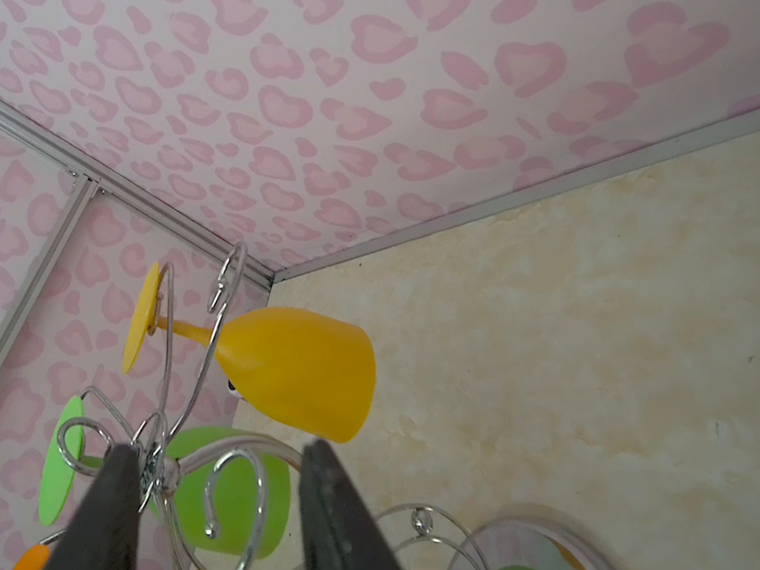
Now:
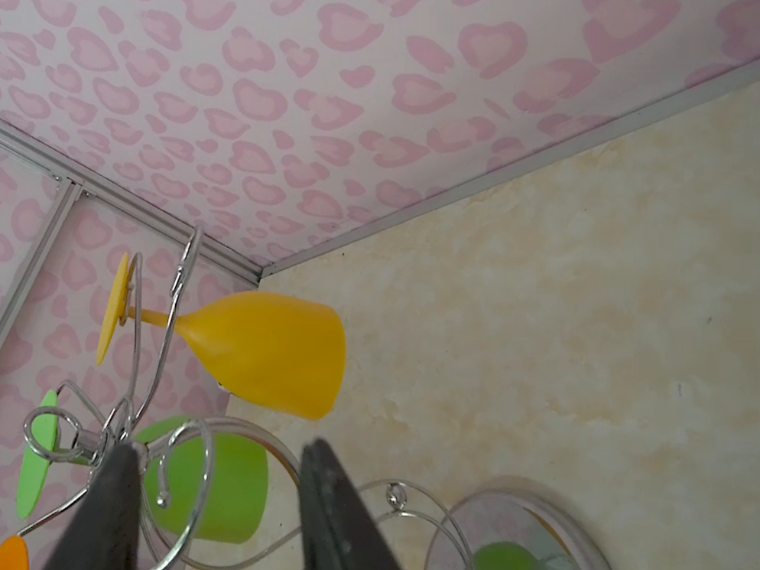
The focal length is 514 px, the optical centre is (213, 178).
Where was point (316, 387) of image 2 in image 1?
[344, 407]
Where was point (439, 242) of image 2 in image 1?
[462, 259]
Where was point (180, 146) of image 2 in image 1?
[200, 148]
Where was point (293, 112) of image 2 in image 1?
[319, 120]
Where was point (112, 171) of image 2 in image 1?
[129, 170]
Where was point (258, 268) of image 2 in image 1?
[270, 273]
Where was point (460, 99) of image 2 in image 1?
[492, 117]
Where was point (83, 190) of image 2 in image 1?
[99, 188]
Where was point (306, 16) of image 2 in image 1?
[339, 26]
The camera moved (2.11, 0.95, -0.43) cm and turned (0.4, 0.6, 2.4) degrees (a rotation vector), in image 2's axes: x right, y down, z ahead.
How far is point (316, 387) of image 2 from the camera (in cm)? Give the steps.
Same point in image 1: (344, 407)
Lens distortion: small, but non-square pixels can throw off triangulation
Estimated depth: about 36.0 cm
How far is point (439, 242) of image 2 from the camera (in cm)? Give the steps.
Same point in image 1: (462, 259)
Lens distortion: small
Corrected for the turn = (462, 259) rotated by (-0.4, -0.6, -2.4) degrees = (459, 252)
Shift in x = 459 - 439 = 20 px
Pixels from centre = 459 - 213 = 246 px
Depth = (focal length * move right - pixels from centre * move ahead) / shift = (514 * 2.11 - 246 * (-0.43)) / 20 = (1084.54 - (-105.78)) / 20 = 1190.32 / 20 = 59.5 cm
